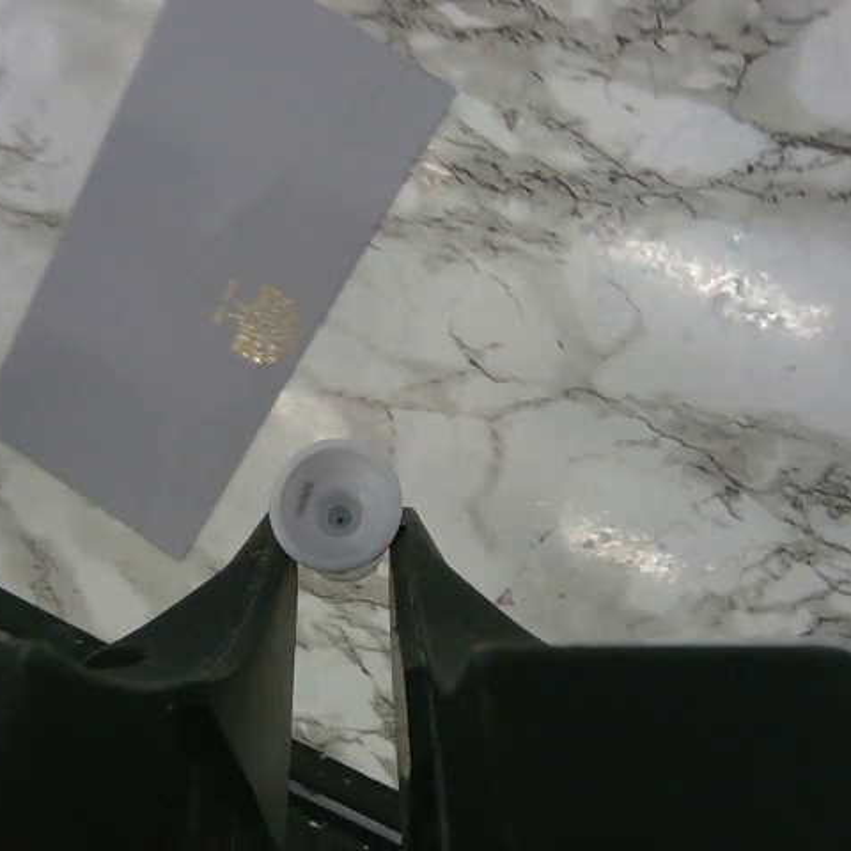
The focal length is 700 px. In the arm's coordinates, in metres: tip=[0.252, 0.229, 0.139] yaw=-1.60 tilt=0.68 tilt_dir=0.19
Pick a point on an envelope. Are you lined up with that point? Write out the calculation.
Envelope: pixel (266, 137)
Going straight down, the gripper lands at: (415, 410)
Error right in the picture: about -0.056 m
Error up in the picture: about 0.103 m
Picture right, in the arm's axes = (cos(yaw), sin(yaw)) = (cos(-1.60), sin(-1.60)) = (-0.029, -1.000)
Picture up, in the arm's axes = (-sin(yaw), cos(yaw)) = (1.000, -0.029)
Move = error right * picture right + error up * picture up = -0.056 * (-0.029, -1.000) + 0.103 * (1.000, -0.029) = (0.105, 0.053) m
Target = tip + move = (0.252, 0.229) + (0.105, 0.053) = (0.357, 0.282) m
Length of the move = sqrt(0.105^2 + 0.053^2) = 0.118 m
Lined up (within 0.02 m)? 0.118 >= 0.02, so no
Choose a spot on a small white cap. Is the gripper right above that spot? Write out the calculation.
Small white cap: pixel (337, 491)
Going straight down, the gripper lands at: (415, 410)
Error right in the picture: about 0.007 m (measured in the arm's xy plane; from this camera angle, the point appears left of the landing spot)
Error up in the picture: about 0.020 m (measured in the arm's xy plane; from this camera angle, the point appears below the landing spot)
Picture right, in the arm's axes = (cos(yaw), sin(yaw)) = (cos(-1.60), sin(-1.60)) = (-0.029, -1.000)
Picture up, in the arm's axes = (-sin(yaw), cos(yaw)) = (1.000, -0.029)
Move = error right * picture right + error up * picture up = 0.007 * (-0.029, -1.000) + 0.020 * (1.000, -0.029) = (0.020, -0.008) m
Target = tip + move = (0.252, 0.229) + (0.020, -0.008) = (0.272, 0.221) m
Length of the move = sqrt(0.020^2 + (-0.008)^2) = 0.022 m
Lined up (within 0.02 m)? 0.022 >= 0.02, so no
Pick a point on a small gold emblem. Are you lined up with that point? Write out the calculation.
Small gold emblem: pixel (266, 337)
Going straight down, the gripper lands at: (415, 410)
Error right in the picture: about -0.059 m
Error up in the picture: about 0.028 m
Picture right, in the arm's axes = (cos(yaw), sin(yaw)) = (cos(-1.60), sin(-1.60)) = (-0.029, -1.000)
Picture up, in the arm's axes = (-sin(yaw), cos(yaw)) = (1.000, -0.029)
Move = error right * picture right + error up * picture up = -0.059 * (-0.029, -1.000) + 0.028 * (1.000, -0.029) = (0.030, 0.058) m
Target = tip + move = (0.252, 0.229) + (0.030, 0.058) = (0.282, 0.287) m
Length of the move = sqrt(0.030^2 + 0.058^2) = 0.065 m
Lined up (within 0.02 m)? 0.065 >= 0.02, so no
